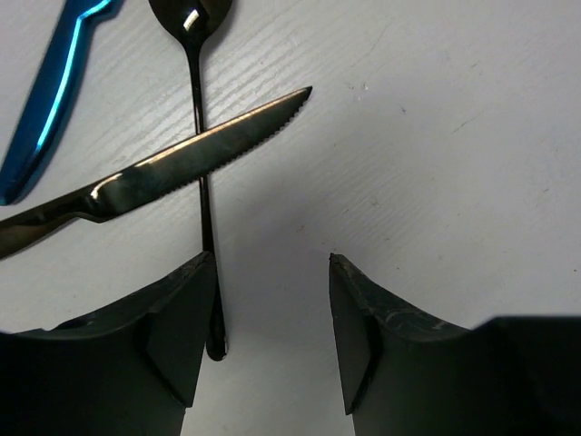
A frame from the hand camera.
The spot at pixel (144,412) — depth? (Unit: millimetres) about 78 millimetres
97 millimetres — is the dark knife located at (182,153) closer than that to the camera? no
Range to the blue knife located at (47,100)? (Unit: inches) about 6.2 inches
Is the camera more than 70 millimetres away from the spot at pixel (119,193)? yes
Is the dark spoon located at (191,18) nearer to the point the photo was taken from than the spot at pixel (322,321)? yes
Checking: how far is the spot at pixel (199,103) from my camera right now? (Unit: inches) about 6.4 inches
